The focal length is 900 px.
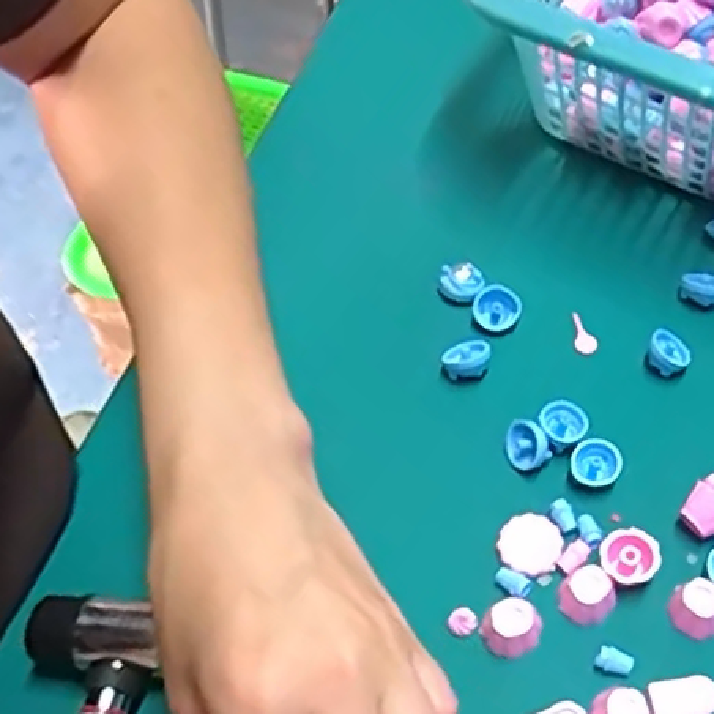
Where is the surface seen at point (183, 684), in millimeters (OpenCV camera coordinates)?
(-45, 91, 258)

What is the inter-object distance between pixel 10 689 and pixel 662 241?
311mm

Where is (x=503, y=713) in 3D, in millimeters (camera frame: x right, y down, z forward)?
(48, 118, 286)

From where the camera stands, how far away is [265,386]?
12.08 inches

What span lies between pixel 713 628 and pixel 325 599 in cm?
13.5

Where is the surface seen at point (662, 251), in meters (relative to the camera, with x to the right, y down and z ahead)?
(0.141, -0.048, 0.398)

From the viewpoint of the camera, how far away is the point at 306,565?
0.262m

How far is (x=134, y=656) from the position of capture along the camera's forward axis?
302 millimetres

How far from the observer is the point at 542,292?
391 millimetres

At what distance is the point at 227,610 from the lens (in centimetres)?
24.9

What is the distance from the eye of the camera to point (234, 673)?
9.28 inches

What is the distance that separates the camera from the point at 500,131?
18.15 inches

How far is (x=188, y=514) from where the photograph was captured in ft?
0.900

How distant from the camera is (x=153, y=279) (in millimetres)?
325
